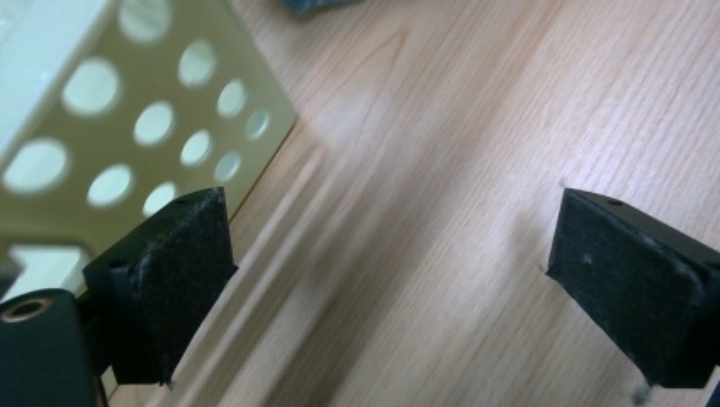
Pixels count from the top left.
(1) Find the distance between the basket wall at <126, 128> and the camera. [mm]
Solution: 68
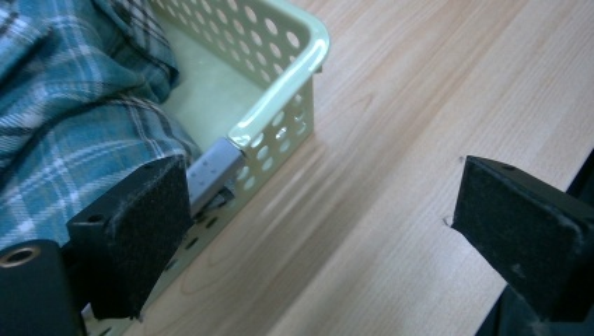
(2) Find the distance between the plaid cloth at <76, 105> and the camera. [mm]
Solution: 130
